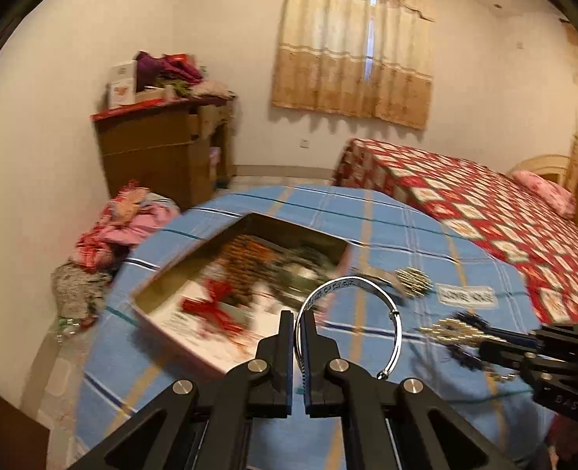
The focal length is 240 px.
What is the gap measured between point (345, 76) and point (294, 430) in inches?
89.71

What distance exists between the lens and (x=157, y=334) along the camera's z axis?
0.507 feet

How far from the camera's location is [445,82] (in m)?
1.670

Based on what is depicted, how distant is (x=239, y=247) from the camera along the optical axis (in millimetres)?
269

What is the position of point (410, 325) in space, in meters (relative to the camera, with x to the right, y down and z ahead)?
(0.131, 0.095, 0.222)

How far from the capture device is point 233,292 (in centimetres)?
22.7

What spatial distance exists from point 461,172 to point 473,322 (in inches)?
44.47

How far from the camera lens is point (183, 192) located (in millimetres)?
1161

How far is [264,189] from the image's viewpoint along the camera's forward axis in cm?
47.7

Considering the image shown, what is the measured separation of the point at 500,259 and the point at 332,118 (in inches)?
79.75

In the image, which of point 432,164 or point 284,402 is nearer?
point 284,402

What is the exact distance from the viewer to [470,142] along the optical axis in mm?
1967

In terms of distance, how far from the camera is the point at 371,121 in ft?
6.650

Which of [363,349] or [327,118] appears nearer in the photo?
[363,349]

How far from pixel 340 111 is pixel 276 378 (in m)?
2.233

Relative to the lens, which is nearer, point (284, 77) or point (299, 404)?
point (299, 404)

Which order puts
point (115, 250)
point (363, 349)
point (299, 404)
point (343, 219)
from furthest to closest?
point (115, 250) → point (343, 219) → point (363, 349) → point (299, 404)

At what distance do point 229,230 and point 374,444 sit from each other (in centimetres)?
27.5

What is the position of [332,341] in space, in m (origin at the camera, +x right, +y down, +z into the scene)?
(0.017, 0.043, 0.090)

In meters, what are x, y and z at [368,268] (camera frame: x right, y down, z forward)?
(0.102, 0.042, 0.298)

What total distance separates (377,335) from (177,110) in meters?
1.162

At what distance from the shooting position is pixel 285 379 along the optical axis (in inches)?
2.77

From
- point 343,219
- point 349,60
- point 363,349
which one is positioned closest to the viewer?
point 363,349
